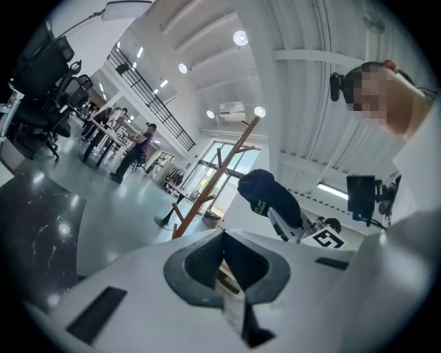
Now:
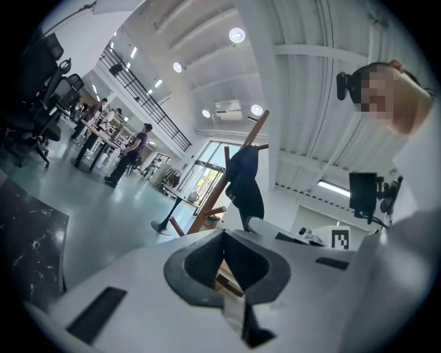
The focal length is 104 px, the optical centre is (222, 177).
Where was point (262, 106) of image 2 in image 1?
[264, 108]
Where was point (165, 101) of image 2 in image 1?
[170, 101]
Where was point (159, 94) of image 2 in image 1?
[165, 94]
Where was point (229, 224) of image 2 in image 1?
[229, 224]
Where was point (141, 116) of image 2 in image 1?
[147, 115]
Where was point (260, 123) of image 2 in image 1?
[252, 126]
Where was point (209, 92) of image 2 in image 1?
[214, 93]
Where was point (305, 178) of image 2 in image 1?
[305, 181]
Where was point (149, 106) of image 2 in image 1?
[155, 106]
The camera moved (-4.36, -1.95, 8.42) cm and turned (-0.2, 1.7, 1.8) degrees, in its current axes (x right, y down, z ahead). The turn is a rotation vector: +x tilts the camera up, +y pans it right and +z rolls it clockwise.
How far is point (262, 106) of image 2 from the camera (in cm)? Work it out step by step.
Same point in image 1: (264, 108)
Lens distortion: too large to triangulate
Depth by eye: about 339.6 cm
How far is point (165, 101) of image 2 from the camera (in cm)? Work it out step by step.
Same point in image 1: (170, 101)
Lens distortion: too large to triangulate
Depth by eye: about 398.2 cm
